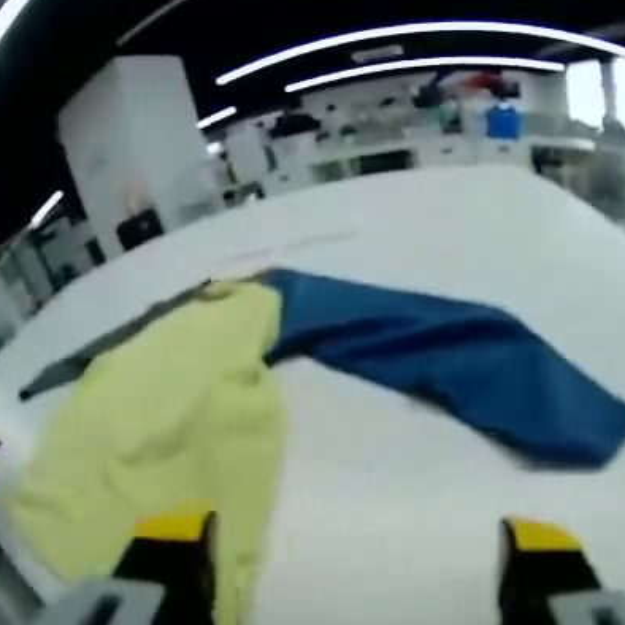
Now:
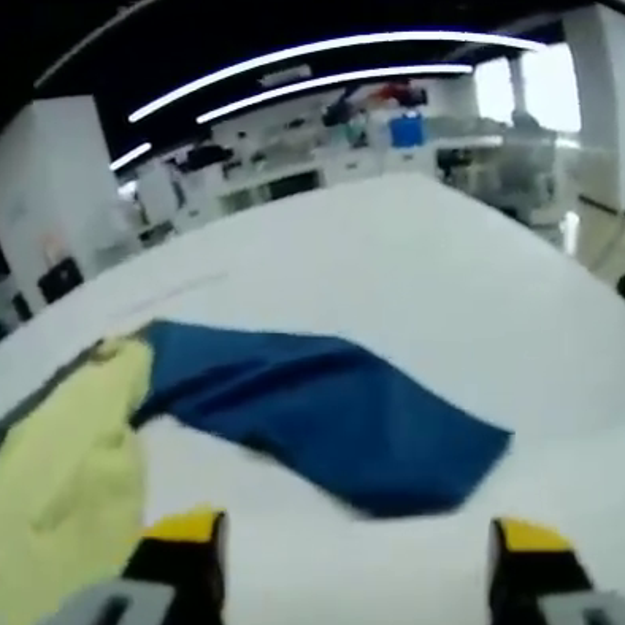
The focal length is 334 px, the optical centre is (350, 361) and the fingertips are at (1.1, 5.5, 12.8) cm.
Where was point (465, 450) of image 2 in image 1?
[604, 422]
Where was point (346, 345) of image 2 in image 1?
[497, 312]
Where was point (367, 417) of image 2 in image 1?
[525, 381]
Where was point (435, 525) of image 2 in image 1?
[584, 483]
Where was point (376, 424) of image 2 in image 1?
[533, 387]
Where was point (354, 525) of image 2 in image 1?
[519, 476]
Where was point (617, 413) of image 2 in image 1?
out of view
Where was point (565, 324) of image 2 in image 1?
out of view
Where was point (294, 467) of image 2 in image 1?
[462, 418]
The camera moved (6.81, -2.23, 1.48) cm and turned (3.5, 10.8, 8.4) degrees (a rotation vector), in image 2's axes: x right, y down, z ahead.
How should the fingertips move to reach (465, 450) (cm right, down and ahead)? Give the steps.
In image 1: (604, 422)
Lens distortion: too large to triangulate
Estimated depth ≈ 17.1 cm
Right of the camera ≈ 6.3 cm
Down from the camera ≈ 4.9 cm
Offset = (right, down, depth) - fingertips = (6.3, 4.9, 17.1) - (1.1, 5.5, 12.8) = (5.2, -0.6, 4.3) cm
Would the fingertips close on that exact spot? no
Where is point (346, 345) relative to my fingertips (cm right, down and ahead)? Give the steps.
In image 1: (497, 312)
Lens distortion: too large to triangulate
Estimated depth ≈ 25.2 cm
Right of the camera = (x - centre x) · depth / focal length = (346 - 350) · 25.2 / 334 = -0.3 cm
Down from the camera = (y - centre y) · depth / focal length = (345 - 361) · 25.2 / 334 = -1.2 cm
Offset = (right, down, depth) - fingertips = (-0.3, -1.2, 25.2) - (1.1, 5.5, 12.8) = (-1.4, -6.7, 12.4) cm
Would the fingertips close on that exact spot? no
